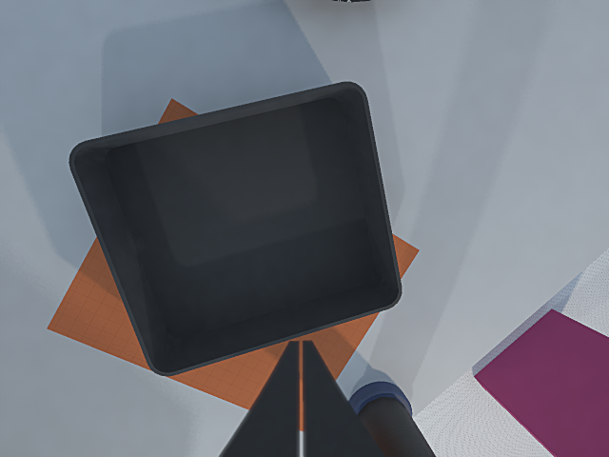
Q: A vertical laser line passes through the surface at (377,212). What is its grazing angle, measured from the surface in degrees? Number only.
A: 0
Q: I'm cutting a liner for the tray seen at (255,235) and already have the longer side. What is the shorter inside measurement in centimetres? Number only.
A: 23
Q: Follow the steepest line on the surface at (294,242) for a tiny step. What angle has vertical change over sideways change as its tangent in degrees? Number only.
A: 0
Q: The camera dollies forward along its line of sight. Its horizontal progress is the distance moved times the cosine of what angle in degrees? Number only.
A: 75
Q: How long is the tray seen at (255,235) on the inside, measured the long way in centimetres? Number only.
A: 26
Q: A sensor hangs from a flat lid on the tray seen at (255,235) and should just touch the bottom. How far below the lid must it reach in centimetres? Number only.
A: 7
